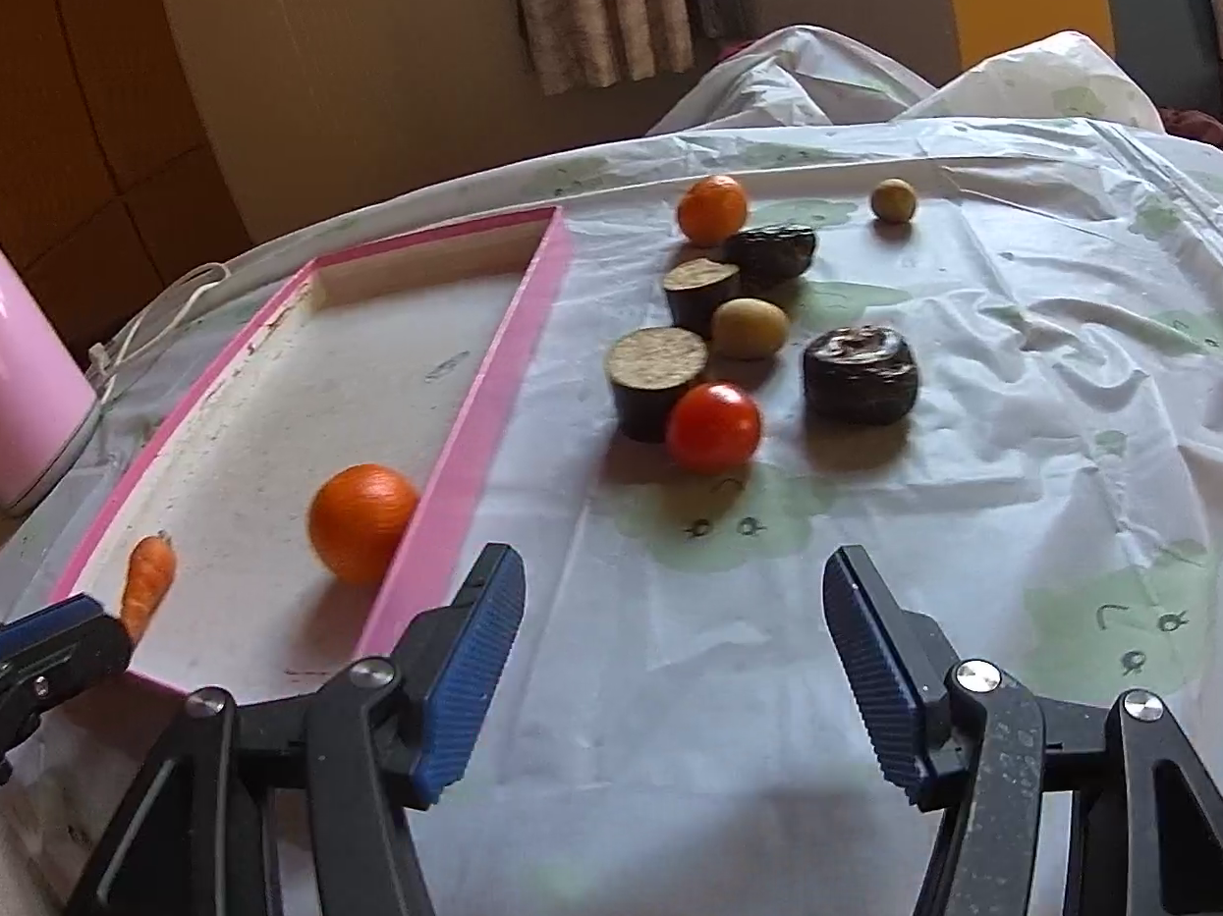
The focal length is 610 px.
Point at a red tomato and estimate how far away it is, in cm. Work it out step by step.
Pixel: (714, 428)
Opposite edges: (665, 429), (762, 429)
Span in the image = 762 - 665 = 97 px
Actual span: about 3.0 cm
Distance = focal length * actual span / span in the image = 610 * 3.0 / 97 = 18.9 cm
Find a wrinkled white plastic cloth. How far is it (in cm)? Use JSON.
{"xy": [1120, 448], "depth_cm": 16.0}
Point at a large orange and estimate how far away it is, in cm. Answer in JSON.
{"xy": [361, 521], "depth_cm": 15.6}
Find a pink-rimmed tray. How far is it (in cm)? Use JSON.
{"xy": [481, 408], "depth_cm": 20.7}
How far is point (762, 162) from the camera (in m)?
0.394
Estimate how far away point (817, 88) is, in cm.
72.5
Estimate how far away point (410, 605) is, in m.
0.145
